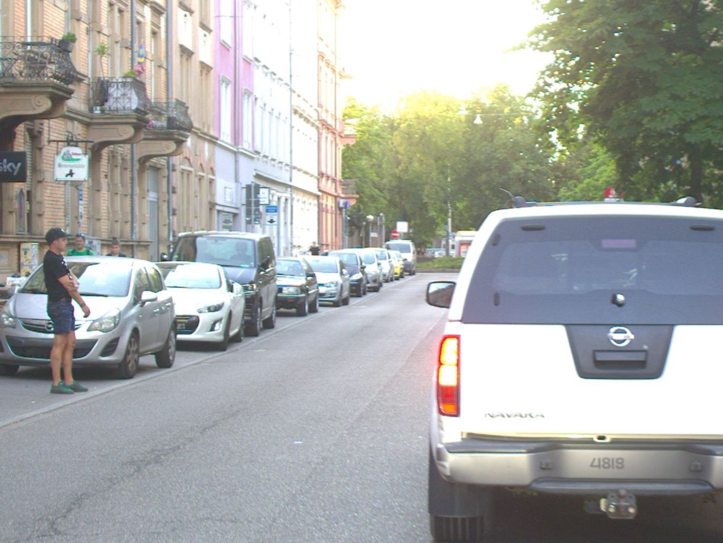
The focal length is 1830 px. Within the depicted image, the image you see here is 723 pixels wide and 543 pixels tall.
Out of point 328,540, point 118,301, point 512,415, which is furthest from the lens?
point 118,301

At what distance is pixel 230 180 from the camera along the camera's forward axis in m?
61.0

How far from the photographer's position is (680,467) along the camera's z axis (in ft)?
27.4

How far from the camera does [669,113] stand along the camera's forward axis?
3122 cm

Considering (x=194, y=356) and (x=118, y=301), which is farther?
(x=194, y=356)

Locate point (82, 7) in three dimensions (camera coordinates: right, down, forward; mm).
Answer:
(-6075, -5713, 39985)

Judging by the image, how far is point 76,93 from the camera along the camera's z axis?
35.1 metres

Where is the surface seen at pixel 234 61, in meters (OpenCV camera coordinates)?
(-4.31, -7.05, 61.92)

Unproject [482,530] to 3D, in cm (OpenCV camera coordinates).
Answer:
(62, 131, 927)

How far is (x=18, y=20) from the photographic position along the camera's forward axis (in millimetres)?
35321

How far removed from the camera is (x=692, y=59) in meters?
30.9

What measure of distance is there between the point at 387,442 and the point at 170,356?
12460 mm

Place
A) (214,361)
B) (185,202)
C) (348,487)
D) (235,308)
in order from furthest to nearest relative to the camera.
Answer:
(185,202) > (235,308) > (214,361) > (348,487)

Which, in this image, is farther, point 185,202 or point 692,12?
point 185,202

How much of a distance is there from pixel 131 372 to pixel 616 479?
1476 cm

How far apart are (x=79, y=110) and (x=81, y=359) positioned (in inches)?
630

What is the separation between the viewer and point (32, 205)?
3549 centimetres

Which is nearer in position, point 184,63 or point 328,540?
point 328,540

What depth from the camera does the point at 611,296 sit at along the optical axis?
383 inches

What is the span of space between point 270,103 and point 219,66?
520 inches

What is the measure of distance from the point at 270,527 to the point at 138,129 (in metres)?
32.4

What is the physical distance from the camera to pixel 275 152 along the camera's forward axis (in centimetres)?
7253

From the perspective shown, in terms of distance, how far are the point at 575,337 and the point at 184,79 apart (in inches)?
1748
